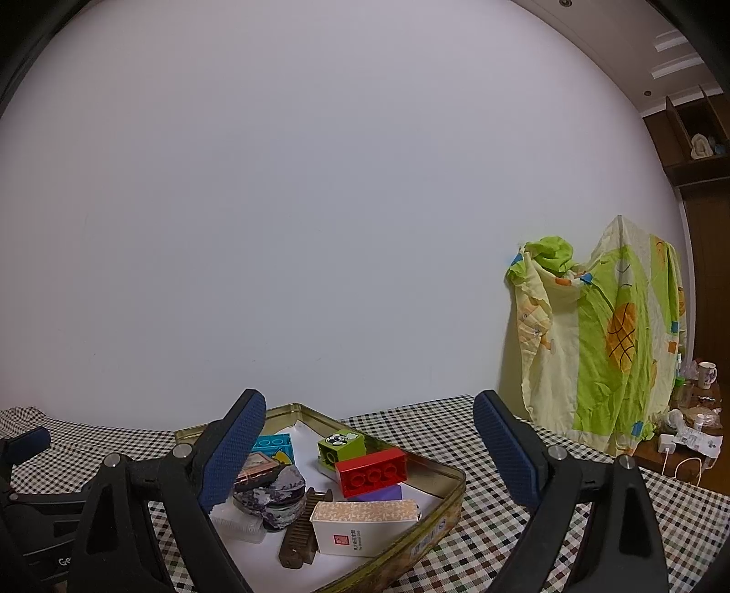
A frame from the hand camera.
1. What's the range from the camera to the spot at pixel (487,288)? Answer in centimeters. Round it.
approximately 53 cm
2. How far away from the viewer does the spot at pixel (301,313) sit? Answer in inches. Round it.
approximately 17 in
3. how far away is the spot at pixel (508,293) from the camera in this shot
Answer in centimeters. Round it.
approximately 55 cm
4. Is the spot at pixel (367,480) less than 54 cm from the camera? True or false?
true
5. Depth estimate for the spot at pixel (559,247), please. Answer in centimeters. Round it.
approximately 54 cm
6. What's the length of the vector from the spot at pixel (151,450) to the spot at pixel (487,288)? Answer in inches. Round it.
approximately 26 in
